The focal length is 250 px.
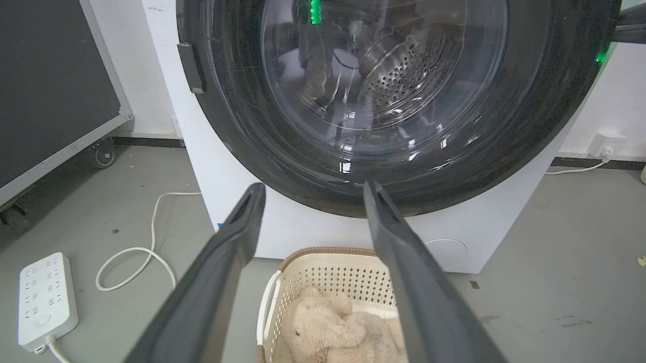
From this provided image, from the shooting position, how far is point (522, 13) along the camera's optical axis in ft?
0.854

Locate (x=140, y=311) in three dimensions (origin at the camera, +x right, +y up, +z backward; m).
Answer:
(-0.392, -0.296, -0.523)

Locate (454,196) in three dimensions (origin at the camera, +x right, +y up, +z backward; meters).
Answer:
(0.203, -0.031, -0.370)

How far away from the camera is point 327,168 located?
393 mm

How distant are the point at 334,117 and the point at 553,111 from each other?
0.285 m

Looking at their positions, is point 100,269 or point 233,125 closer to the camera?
point 233,125

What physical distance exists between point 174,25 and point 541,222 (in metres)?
1.013

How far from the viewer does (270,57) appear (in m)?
0.347

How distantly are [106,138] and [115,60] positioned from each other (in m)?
0.309

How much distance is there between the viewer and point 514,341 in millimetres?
469

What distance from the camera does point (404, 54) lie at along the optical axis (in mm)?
350

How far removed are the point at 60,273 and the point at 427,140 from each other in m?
0.865

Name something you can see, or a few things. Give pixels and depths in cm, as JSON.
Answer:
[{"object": "glossy black door", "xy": [242, 126], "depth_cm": 35.5}, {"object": "washer", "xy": [303, 232], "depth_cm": 52.1}, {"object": "steel drum", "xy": [404, 71], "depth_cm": 36.3}]

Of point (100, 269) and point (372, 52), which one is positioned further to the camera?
point (100, 269)

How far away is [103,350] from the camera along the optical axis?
460 millimetres

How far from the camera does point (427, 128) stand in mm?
379

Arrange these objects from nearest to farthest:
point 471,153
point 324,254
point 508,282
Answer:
point 471,153
point 324,254
point 508,282

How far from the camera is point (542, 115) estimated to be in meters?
0.288
